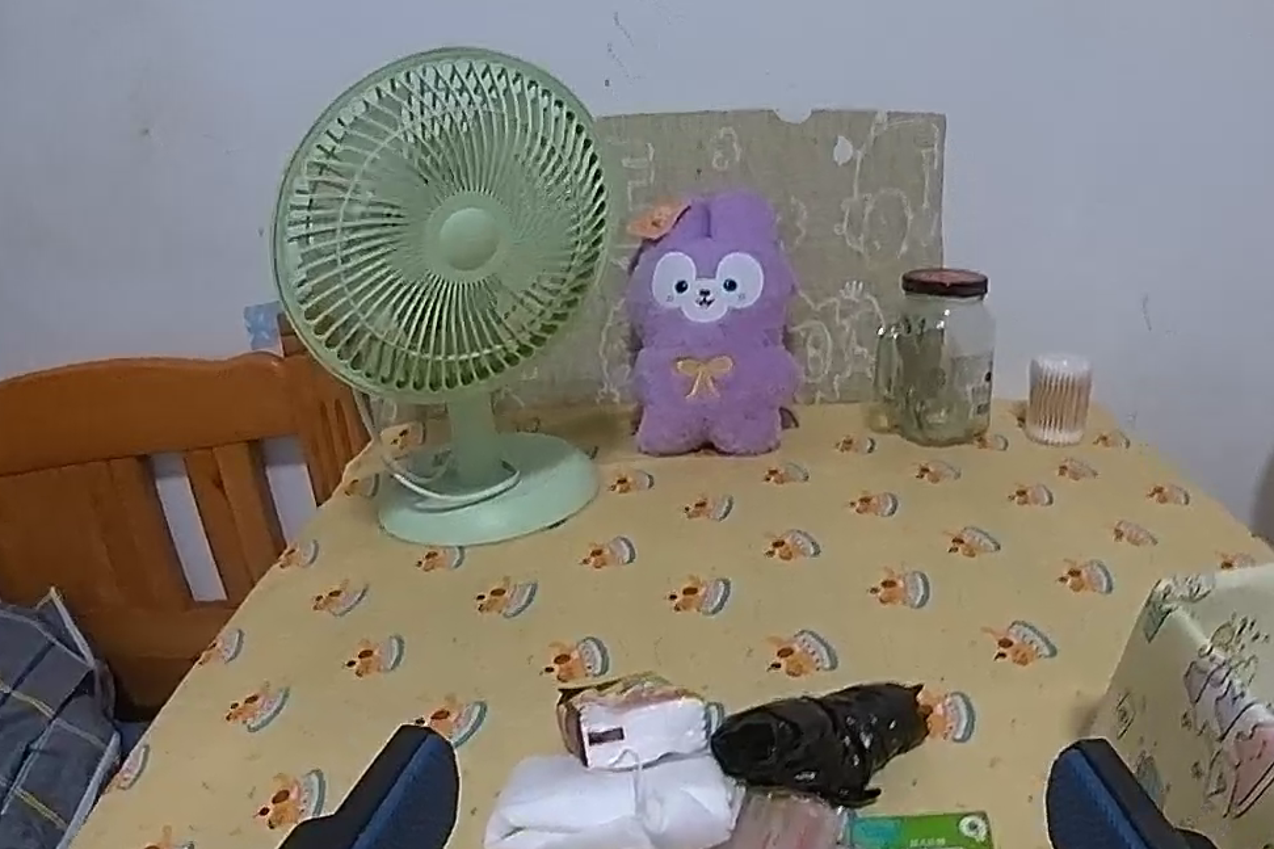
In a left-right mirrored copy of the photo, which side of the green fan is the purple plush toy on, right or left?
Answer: Left.
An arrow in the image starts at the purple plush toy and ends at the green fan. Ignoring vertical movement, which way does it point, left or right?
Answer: Left.
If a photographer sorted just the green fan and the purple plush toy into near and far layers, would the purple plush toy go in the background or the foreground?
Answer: The background.
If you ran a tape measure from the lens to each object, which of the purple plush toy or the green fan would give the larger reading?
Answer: The purple plush toy.
